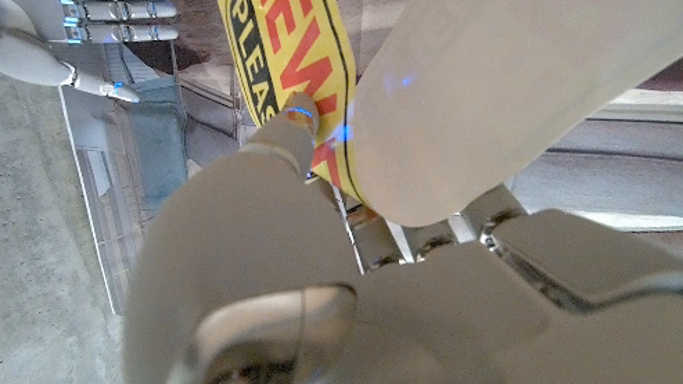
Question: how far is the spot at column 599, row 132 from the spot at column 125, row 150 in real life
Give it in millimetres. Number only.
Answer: 982

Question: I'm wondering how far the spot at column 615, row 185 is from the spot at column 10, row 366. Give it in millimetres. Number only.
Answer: 1233

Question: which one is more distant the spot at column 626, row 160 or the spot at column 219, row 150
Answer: spot at column 219, row 150

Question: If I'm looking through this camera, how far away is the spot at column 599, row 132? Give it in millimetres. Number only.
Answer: 411

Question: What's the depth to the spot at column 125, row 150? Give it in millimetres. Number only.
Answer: 789

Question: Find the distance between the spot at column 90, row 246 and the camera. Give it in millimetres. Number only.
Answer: 822

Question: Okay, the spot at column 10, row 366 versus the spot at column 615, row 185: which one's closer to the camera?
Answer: spot at column 615, row 185

